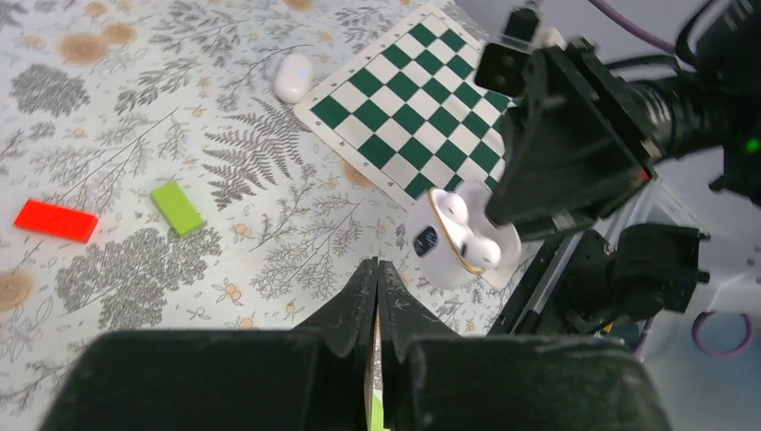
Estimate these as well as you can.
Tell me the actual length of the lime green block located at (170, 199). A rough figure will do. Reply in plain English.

It measures roughly 2 inches.

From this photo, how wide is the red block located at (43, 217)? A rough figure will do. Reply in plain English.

About 1 inch.

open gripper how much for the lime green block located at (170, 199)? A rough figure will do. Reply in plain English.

1 inch

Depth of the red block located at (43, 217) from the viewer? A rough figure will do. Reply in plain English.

Roughly 13 inches.

